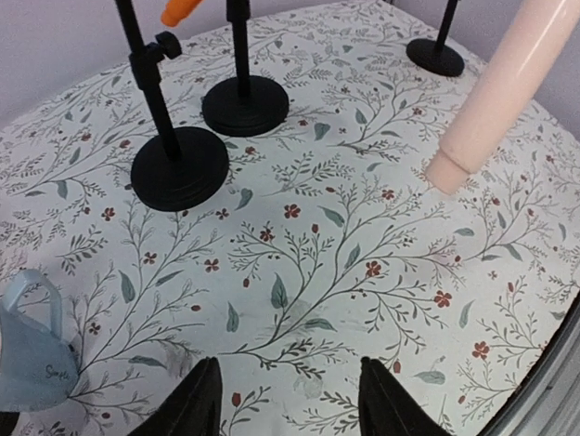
the surface at [510, 232] distance from lens (centimetres): 30.3
closer to viewer the surface at [514, 280] vs the surface at [416, 67]: surface at [514, 280]
far object the surface at [195, 40] vs the surface at [161, 205]: surface at [195, 40]
d(the surface at [161, 205], the surface at [510, 232]) (centimetres): 38.5
Euclidean distance the surface at [514, 280] to the surface at [271, 292] (centimetres): 25.3
depth reading for the surface at [271, 292] (centimetres): 26.7
the surface at [288, 310] z distance from camera (centimetres): 25.9
